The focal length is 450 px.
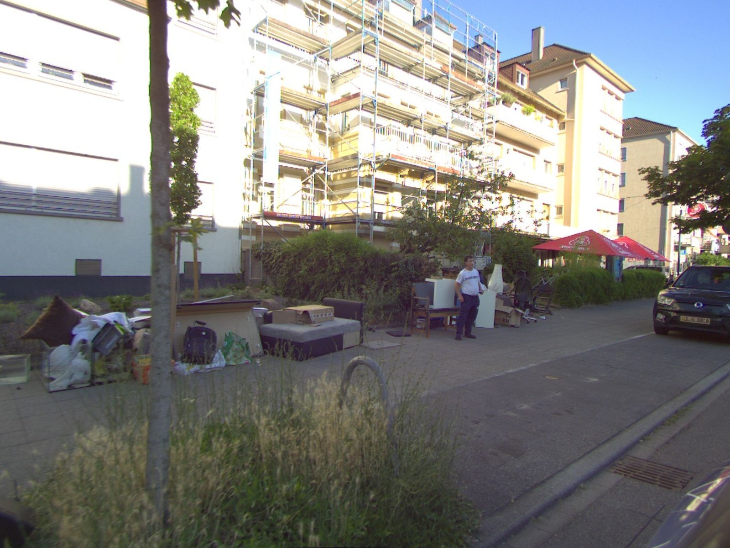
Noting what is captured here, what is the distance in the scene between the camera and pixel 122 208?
11167 mm

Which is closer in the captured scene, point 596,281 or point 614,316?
point 614,316

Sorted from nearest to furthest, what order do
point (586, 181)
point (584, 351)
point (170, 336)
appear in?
point (170, 336) → point (584, 351) → point (586, 181)

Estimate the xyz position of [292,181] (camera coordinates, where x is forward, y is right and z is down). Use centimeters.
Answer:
(1649, -269, -327)

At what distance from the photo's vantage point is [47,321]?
15.8 feet

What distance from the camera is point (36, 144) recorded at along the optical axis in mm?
9828

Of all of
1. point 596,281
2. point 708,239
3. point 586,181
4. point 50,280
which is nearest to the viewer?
point 50,280

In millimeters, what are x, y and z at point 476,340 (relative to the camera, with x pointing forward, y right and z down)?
(8391, 2008, 1165)

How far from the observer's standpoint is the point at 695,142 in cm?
1568

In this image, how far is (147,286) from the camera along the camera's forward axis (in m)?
11.6

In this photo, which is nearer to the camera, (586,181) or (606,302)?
(606,302)

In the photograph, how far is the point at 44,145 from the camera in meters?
9.94

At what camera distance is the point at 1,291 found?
31.1 ft

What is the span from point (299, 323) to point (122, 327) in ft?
8.42

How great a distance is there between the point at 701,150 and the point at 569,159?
53.2 feet

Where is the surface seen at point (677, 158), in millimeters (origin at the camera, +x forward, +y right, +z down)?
(13581, 8975, -3211)

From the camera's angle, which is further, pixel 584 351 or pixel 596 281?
pixel 596 281

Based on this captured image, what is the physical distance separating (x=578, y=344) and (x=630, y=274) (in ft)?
41.1

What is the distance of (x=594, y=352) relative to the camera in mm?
7845

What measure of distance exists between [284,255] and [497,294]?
612 centimetres

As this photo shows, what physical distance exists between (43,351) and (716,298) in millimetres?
11719

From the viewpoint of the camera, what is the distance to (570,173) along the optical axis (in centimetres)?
3089

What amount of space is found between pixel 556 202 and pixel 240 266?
2401 cm
